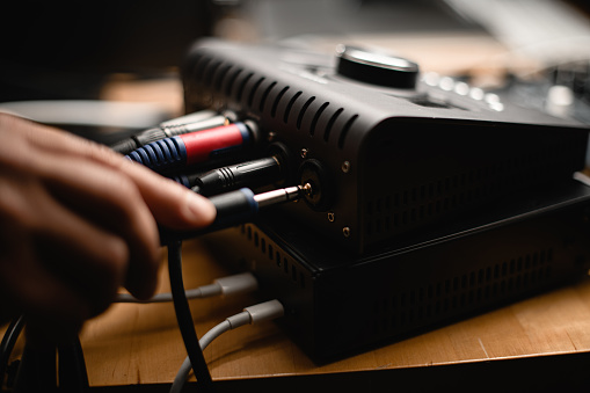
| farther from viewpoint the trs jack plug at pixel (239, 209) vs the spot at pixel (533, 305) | The spot at pixel (533, 305). |
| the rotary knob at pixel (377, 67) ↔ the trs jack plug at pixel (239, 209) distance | 148 millimeters. |
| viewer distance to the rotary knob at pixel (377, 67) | 479 millimeters. |
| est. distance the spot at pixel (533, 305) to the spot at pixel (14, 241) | 298 millimeters. |
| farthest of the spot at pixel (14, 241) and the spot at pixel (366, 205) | The spot at pixel (366, 205). |
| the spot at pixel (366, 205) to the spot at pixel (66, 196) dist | 149 millimeters. |
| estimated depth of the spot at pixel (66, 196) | 329 millimeters. |
